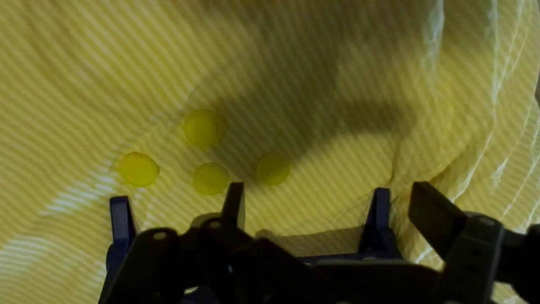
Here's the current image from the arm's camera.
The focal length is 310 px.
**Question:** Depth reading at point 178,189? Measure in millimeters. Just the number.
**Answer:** 289

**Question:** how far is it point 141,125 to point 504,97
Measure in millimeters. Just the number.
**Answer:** 329

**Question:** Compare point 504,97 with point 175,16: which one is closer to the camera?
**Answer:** point 175,16

